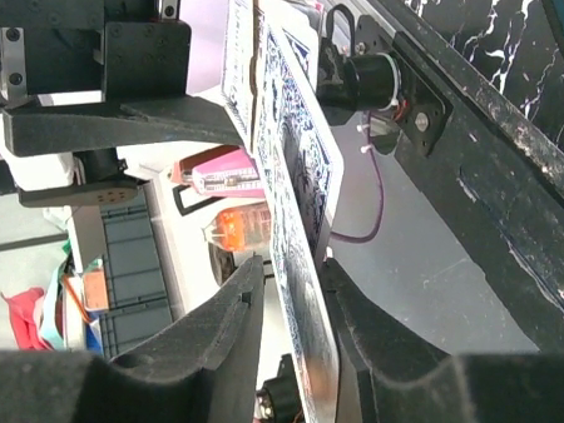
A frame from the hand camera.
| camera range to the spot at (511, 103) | 0.40 m. |
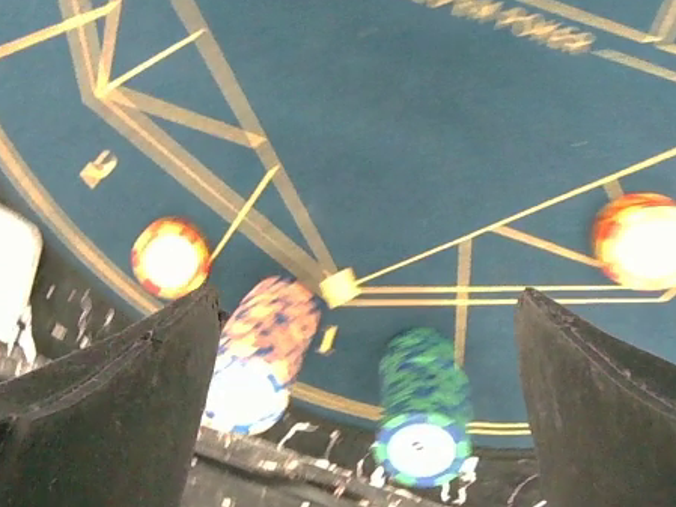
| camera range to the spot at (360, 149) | 0.28 m. |
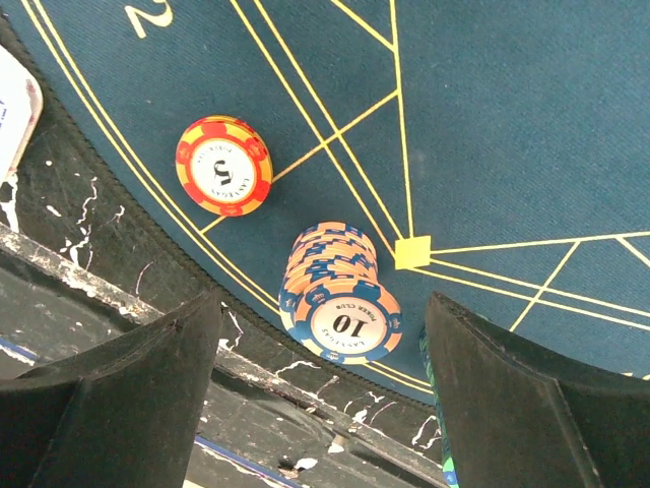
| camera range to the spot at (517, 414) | 0.08 m. |
